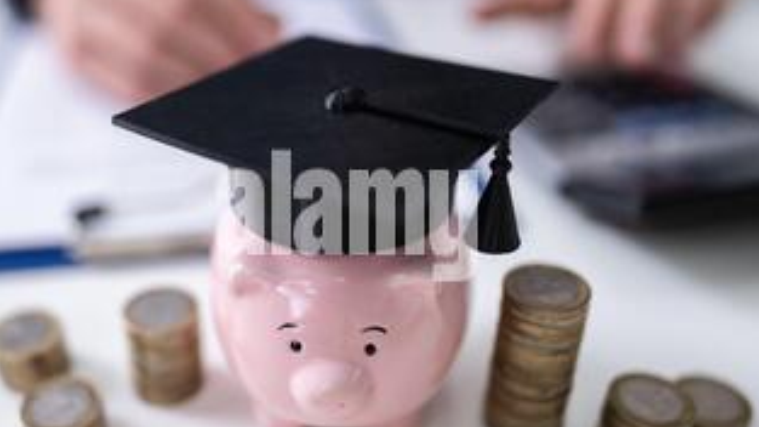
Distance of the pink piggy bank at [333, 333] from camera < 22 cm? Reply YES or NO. NO
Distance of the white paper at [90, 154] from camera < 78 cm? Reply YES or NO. YES
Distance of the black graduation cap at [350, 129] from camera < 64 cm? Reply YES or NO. YES
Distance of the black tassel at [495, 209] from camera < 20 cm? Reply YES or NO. NO
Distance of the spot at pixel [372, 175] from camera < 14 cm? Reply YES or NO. NO
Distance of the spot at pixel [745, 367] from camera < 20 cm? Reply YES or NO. NO
